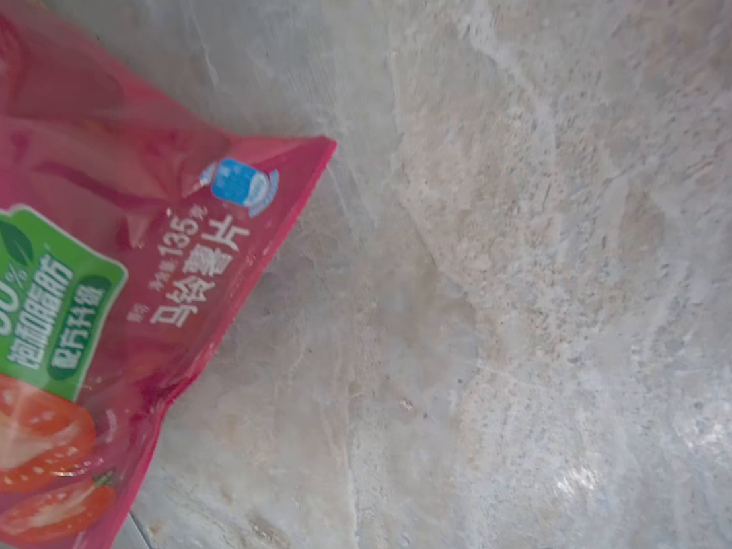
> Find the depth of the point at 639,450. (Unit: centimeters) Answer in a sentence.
Along the camera's viewing axis, the point at 639,450 is 14.2 centimeters out.
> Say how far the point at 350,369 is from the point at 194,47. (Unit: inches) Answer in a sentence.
The direct distance between the point at 350,369 and the point at 194,47 works out to 5.1 inches.
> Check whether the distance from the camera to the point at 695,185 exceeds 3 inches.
Yes.
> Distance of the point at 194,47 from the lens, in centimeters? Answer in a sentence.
In this image, the depth of the point at 194,47 is roughly 17.4 centimeters.
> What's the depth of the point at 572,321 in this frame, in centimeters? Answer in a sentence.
Looking through the camera, the point at 572,321 is about 14.4 centimeters away.
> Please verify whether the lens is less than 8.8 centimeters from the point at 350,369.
No.
